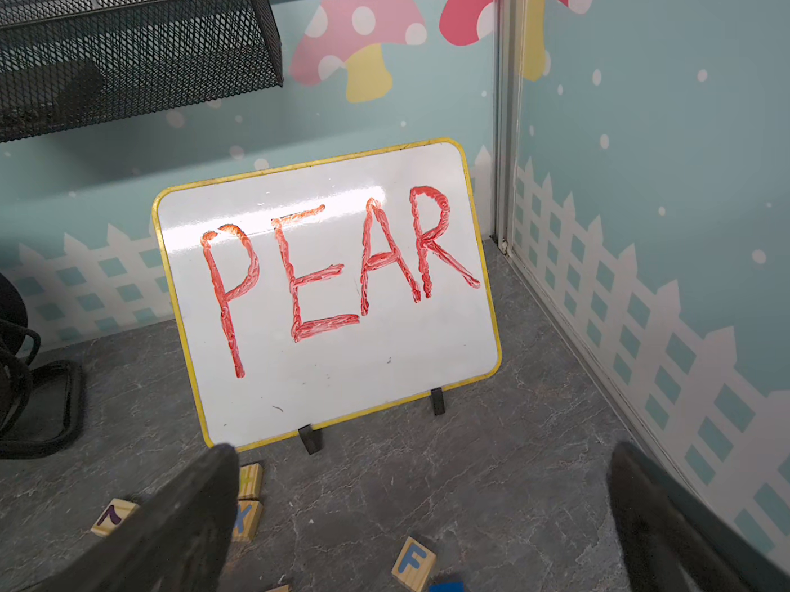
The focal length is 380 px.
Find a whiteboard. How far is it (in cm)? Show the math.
Position in the image: (321, 361)
Endpoints: (178, 324), (484, 266)
Size in pixels = sqrt((484 - 178)**2 + (324 - 266)**2) = 311 px
Actual size ~ 35.2 cm
Distance = focal length * actual size / size in pixels = 380 * 35.2 / 311 = 43.0 cm
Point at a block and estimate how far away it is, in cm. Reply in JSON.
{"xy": [415, 563], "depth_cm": 34.0}
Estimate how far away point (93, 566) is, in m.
0.055
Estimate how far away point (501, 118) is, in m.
0.631
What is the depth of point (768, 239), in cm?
28.0
